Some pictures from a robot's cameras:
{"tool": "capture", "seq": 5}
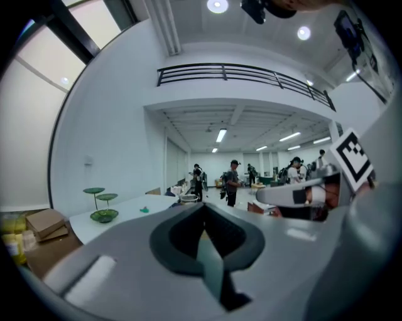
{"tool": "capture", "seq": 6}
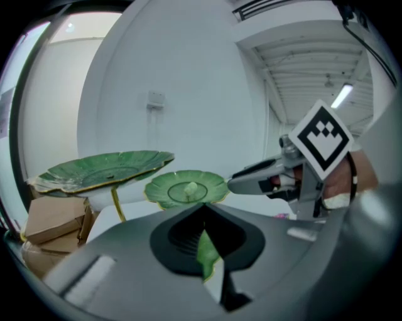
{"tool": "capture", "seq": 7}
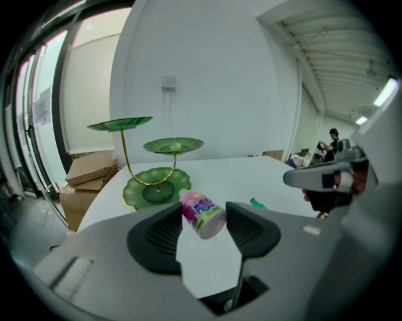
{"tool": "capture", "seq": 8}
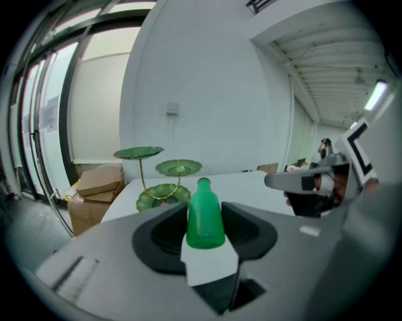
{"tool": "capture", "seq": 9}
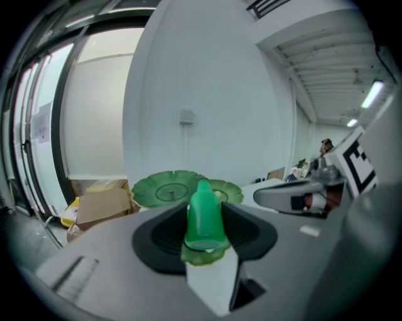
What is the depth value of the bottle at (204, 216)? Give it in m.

0.08 metres.

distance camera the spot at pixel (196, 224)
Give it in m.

0.08 metres.

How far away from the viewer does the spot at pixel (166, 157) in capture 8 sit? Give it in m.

0.70 metres.

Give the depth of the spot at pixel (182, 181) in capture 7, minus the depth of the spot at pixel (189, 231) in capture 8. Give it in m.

0.28 metres.

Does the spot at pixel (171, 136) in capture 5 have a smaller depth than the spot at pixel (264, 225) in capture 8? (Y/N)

N.

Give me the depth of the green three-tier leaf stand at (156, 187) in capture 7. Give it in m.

0.33 metres.

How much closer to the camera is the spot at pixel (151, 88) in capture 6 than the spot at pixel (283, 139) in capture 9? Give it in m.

0.75 metres.

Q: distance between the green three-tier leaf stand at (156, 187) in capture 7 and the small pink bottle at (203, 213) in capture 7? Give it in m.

0.30 metres.

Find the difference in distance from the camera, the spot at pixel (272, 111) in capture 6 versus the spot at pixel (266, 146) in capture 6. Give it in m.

0.96 metres.

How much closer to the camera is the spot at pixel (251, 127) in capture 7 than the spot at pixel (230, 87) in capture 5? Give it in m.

0.68 metres.

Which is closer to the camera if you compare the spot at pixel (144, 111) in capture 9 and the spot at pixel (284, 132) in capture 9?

The spot at pixel (144, 111) in capture 9.

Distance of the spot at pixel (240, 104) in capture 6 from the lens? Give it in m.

0.91 metres.

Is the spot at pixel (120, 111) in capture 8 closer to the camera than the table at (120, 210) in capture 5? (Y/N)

Y.

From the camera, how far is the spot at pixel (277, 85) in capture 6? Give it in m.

1.70 metres.

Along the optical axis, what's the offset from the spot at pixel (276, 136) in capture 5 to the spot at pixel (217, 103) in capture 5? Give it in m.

-2.22 metres.

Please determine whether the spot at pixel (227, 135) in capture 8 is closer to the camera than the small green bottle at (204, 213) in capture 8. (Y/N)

N.

